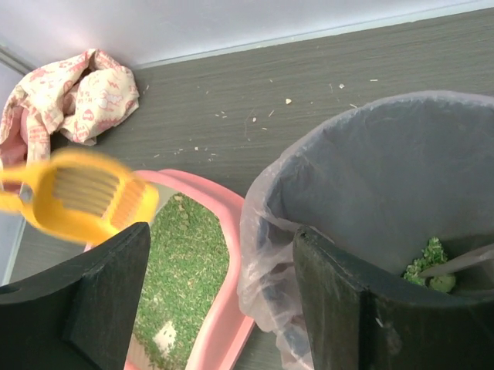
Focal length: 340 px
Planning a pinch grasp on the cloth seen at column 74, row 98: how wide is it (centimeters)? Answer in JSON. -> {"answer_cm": 18.0}
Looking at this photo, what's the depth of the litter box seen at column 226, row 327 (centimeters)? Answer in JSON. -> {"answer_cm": 39.6}
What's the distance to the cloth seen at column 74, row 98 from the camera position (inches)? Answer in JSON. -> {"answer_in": 28.5}
